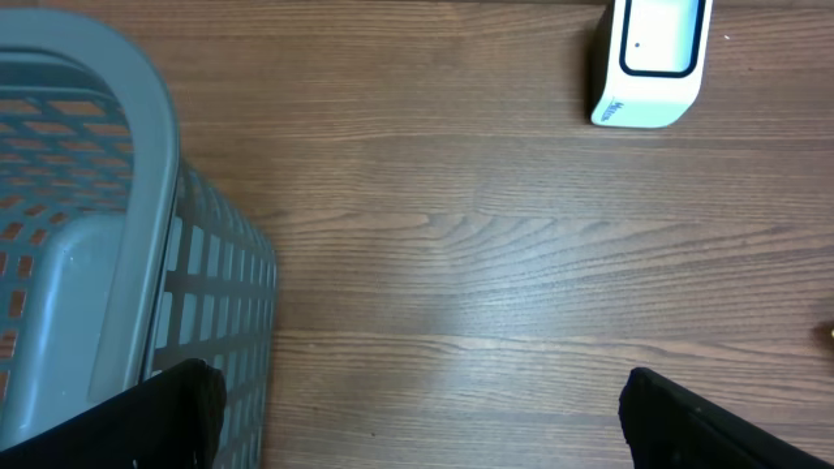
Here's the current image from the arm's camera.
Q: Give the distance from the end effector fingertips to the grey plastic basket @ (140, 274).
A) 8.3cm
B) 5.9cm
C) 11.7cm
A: C) 11.7cm
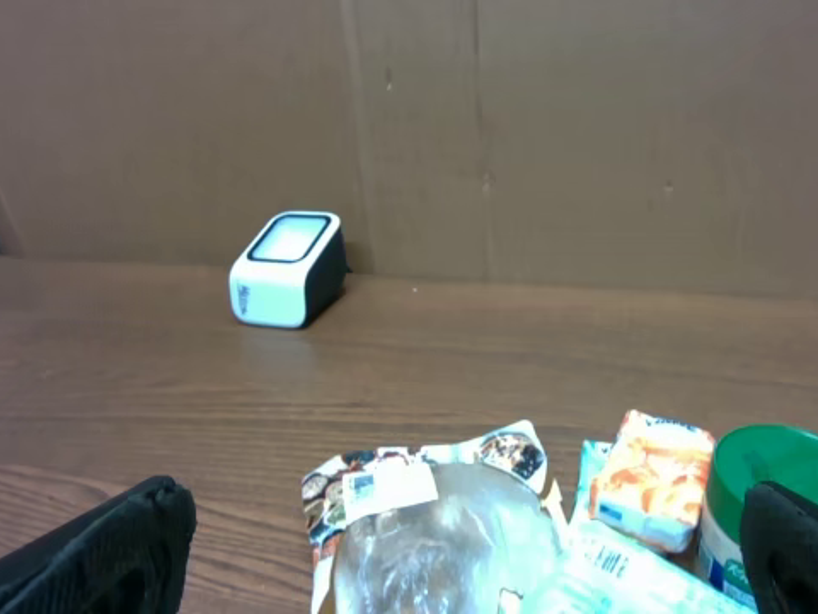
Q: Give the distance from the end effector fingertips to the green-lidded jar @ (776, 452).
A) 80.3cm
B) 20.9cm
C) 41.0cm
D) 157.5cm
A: B) 20.9cm
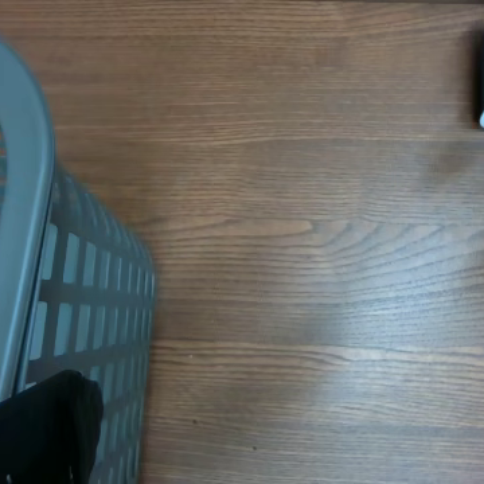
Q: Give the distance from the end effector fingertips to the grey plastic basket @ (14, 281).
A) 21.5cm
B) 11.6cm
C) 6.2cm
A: B) 11.6cm
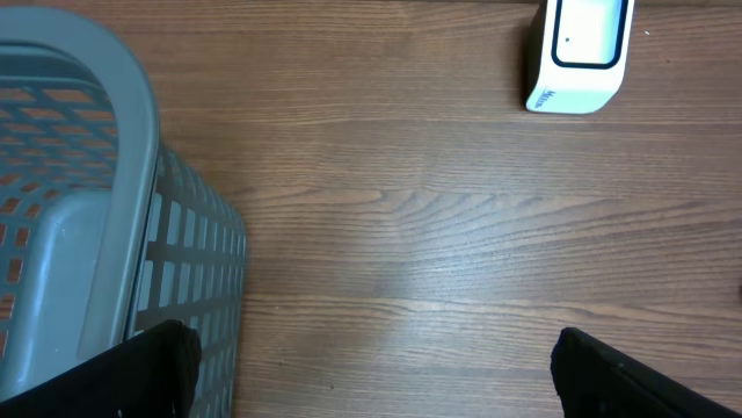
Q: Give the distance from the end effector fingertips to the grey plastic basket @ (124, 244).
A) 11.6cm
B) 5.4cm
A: A) 11.6cm
